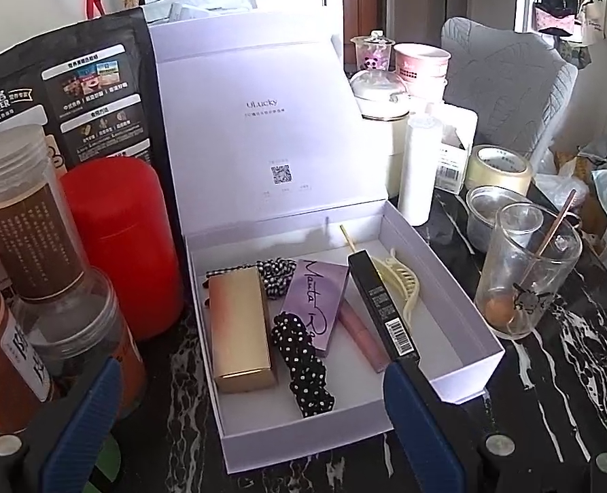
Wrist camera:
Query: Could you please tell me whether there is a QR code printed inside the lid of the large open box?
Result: Yes, there is a QR code printed inside the lid.
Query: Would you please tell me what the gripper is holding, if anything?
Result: The gripper does not appear to be holding anything.
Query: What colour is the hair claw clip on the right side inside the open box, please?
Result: The claw clip is pale yellow.
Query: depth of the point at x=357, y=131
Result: 0.460m, roughly.
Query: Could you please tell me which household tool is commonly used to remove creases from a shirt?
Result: A clothes iron
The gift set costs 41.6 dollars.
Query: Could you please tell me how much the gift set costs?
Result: 41.6 dollars
